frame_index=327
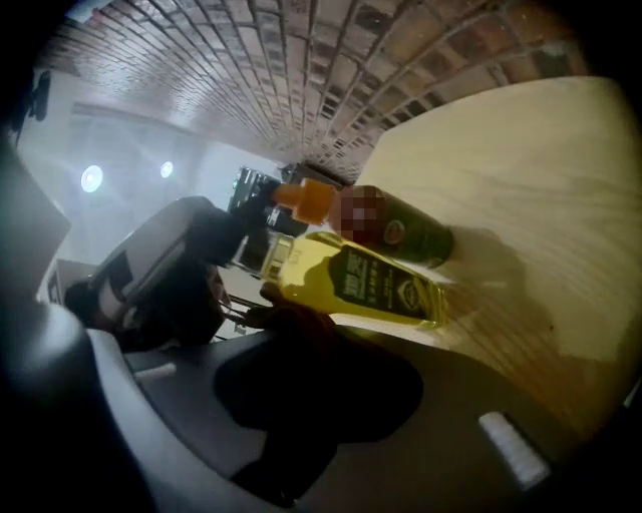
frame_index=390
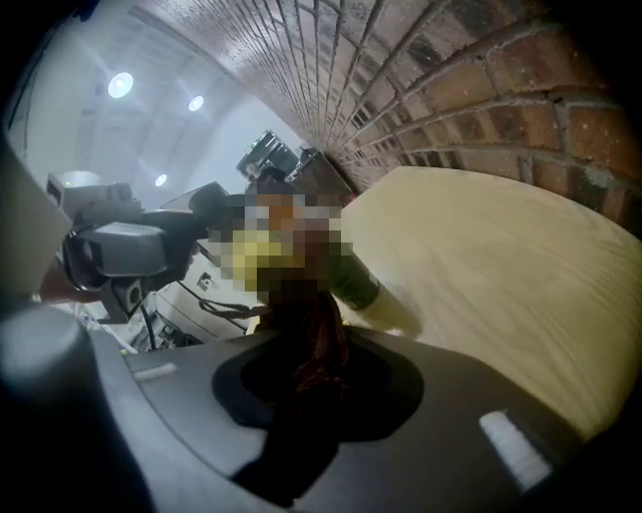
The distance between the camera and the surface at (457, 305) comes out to 10.2 cm.
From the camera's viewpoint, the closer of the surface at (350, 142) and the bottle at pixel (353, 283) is the bottle at pixel (353, 283).
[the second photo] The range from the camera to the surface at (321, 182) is 176.6 cm.
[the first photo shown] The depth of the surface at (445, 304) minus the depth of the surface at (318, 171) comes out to -181.2 cm.
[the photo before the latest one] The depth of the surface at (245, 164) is 402.2 cm.
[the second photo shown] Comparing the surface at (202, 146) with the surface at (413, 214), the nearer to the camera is the surface at (413, 214).
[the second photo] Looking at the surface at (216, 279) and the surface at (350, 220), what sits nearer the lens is the surface at (350, 220).
